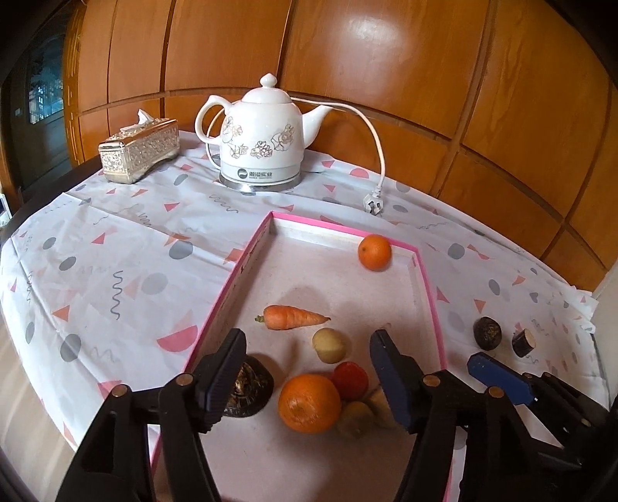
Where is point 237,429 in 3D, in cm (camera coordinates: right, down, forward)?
(-4.7, 10.8, 12.8)

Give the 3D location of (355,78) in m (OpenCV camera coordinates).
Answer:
(0.093, -0.364, 0.340)

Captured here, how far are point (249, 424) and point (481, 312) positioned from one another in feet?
1.019

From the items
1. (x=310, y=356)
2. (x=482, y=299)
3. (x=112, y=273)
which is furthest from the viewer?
(x=482, y=299)

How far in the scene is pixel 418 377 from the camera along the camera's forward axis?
0.245 feet

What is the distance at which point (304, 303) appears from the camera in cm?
21.9

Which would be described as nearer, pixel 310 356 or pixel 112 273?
pixel 310 356

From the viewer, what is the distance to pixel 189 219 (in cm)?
28.7

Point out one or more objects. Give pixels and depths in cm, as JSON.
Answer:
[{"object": "orange carrot", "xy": [294, 317], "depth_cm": 18.6}, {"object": "smaller orange", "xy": [374, 252], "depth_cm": 24.6}, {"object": "dark rough-skinned round fruit", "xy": [249, 390], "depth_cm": 13.1}, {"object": "shallow pink-rimmed white tray", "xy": [425, 278], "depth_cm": 23.3}, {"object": "pale yellow egg-shaped potato", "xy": [329, 345], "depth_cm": 16.9}, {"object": "small red fruit", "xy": [350, 380], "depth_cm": 14.6}]

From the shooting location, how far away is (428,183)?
1.409 ft

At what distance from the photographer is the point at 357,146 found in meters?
0.433

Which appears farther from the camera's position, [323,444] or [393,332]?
[393,332]

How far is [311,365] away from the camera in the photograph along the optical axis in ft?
0.575

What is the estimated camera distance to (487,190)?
0.381 metres

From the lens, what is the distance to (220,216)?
0.962 ft

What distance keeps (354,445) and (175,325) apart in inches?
6.78

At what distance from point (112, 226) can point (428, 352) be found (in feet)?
1.393

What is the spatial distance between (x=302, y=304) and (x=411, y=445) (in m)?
0.159
